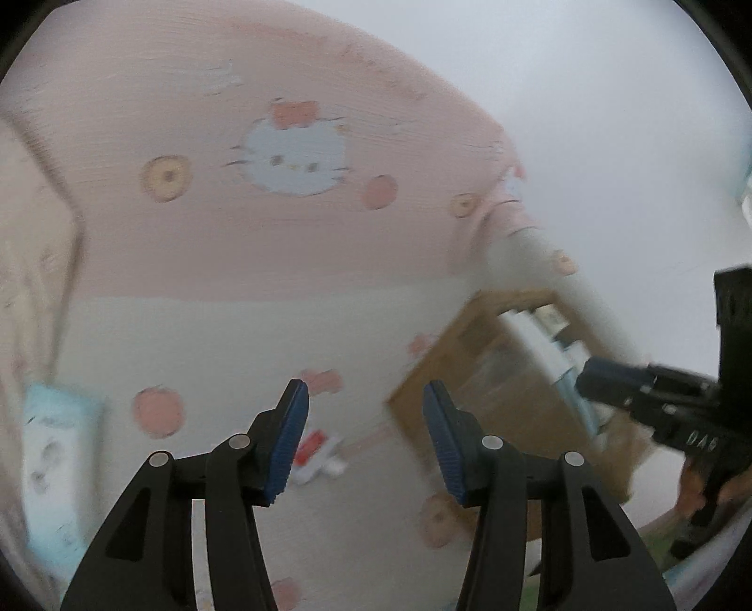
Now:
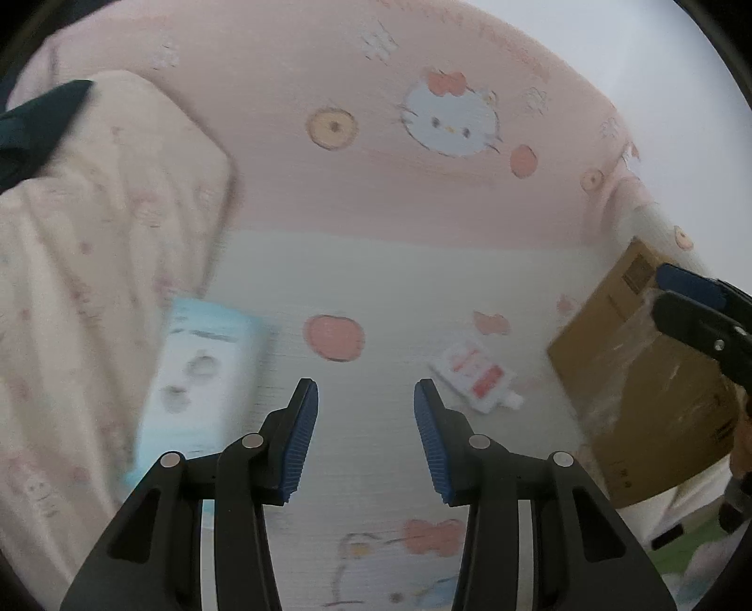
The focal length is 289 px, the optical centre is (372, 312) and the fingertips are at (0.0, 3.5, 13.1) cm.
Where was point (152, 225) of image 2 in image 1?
[7, 304]
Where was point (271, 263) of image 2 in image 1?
[106, 336]
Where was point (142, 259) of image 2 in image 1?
[3, 341]
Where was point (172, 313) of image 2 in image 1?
[27, 401]
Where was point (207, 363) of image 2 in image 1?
[55, 449]
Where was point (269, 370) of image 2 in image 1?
[104, 451]
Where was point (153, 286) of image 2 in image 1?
[12, 370]
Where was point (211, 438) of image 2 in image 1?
[68, 516]
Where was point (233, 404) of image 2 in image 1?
[79, 485]
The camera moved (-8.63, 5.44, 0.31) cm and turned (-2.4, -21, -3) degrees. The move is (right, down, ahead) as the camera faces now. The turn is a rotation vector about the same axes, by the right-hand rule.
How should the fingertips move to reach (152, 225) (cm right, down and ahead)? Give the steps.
Same point in image 1: (7, 304)
Lens distortion: too large to triangulate
Depth by eye ≈ 22.0 cm
Right of the camera ≈ -22.2 cm
Down from the camera ≈ -8.8 cm
Offset = (right, down, depth) - fingertips = (-22.2, -8.8, 22.0) - (0.0, 3.5, 13.1) = (-22.2, -12.3, 8.9) cm
Between the fingers? no
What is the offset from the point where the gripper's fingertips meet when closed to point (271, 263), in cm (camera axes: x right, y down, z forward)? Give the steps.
Same point in image 1: (106, 336)
Lens distortion: too large to triangulate
Depth by eye ≈ 30.8 cm
Right of the camera ≈ -11.3 cm
Down from the camera ≈ -5.5 cm
Offset = (right, down, depth) - fingertips = (-11.3, -5.5, 30.8) - (0.0, 3.5, 13.1) = (-11.3, -9.0, 17.7) cm
Between the fingers? no
